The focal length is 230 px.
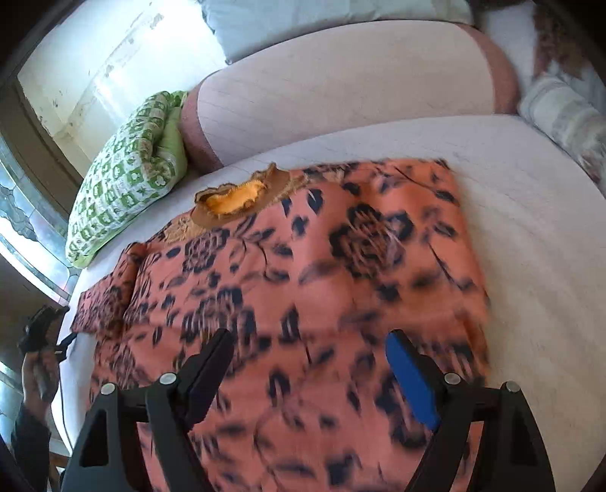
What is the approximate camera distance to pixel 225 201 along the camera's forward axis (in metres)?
0.321

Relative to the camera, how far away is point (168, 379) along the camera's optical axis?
0.067 meters

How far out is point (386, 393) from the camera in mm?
121

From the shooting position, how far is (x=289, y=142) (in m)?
0.416

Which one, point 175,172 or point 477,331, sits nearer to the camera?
point 477,331

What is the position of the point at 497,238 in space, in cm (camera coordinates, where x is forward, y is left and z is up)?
(15.9, -17.6, 2.4)

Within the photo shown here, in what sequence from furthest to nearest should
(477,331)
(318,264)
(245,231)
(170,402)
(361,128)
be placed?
(361,128) → (245,231) → (318,264) → (477,331) → (170,402)

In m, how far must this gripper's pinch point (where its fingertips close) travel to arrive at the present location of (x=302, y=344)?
0.038

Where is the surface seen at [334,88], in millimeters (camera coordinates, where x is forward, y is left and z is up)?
(346, -54, 332)

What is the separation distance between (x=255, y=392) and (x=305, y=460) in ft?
0.197

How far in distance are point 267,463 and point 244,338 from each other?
0.100 m

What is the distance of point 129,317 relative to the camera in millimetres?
254

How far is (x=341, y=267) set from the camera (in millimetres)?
179

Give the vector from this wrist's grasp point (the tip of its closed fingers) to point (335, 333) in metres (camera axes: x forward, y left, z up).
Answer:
(0.027, -0.020, -0.011)

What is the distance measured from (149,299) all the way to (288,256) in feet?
0.668

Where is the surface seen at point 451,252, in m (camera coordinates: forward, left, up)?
(0.152, -0.111, 0.009)

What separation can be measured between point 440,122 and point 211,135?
1.545 feet

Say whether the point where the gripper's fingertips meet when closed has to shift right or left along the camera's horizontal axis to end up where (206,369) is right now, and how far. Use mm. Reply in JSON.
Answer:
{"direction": "left", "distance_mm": 39}

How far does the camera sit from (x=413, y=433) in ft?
0.322

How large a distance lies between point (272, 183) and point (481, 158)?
0.969 feet

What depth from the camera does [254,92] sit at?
376 mm

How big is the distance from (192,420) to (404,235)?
0.187 meters

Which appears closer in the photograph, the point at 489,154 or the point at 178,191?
the point at 489,154

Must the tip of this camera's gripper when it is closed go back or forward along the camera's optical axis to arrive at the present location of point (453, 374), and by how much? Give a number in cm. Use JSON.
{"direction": "back", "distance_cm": 5.9}

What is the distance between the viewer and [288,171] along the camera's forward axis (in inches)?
12.06

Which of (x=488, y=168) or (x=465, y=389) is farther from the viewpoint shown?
(x=488, y=168)

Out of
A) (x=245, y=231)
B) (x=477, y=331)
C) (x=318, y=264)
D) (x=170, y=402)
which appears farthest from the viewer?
(x=245, y=231)
